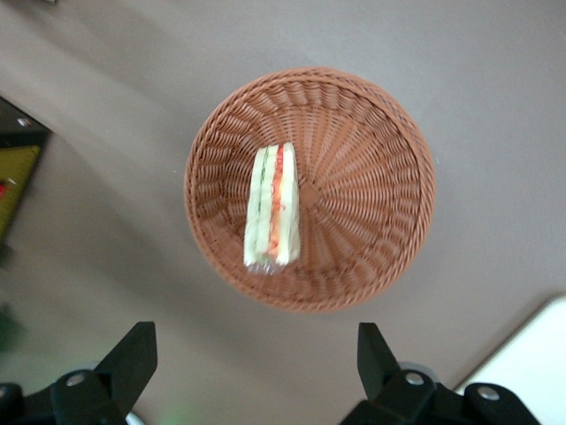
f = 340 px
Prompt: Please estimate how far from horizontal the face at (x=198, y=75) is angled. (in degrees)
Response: Approximately 0°

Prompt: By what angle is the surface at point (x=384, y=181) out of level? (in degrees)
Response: Approximately 13°

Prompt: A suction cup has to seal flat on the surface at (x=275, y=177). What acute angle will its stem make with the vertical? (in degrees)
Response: Approximately 42°

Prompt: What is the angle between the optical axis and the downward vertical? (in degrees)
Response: Approximately 17°

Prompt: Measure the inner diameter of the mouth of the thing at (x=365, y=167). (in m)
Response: Approximately 0.275 m

